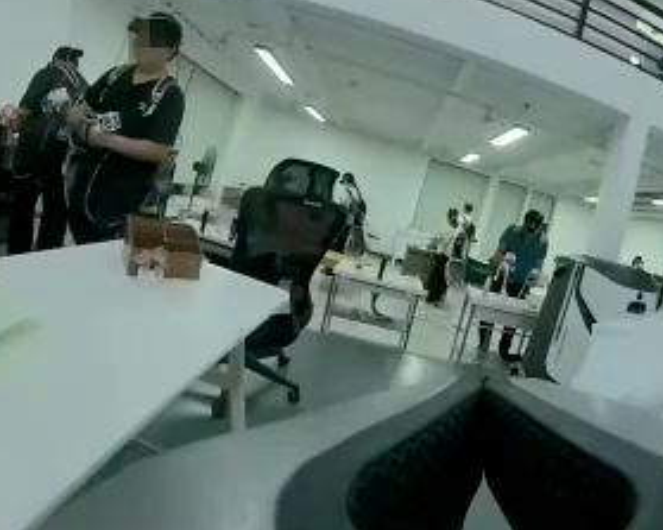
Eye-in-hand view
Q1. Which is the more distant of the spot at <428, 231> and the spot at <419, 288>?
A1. That would be the spot at <428, 231>.

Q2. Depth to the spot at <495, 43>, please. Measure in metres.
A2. Close to 2.20 metres.

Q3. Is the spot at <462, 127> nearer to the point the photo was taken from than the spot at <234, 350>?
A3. No.

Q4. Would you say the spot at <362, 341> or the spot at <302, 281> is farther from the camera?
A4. The spot at <362, 341> is farther.

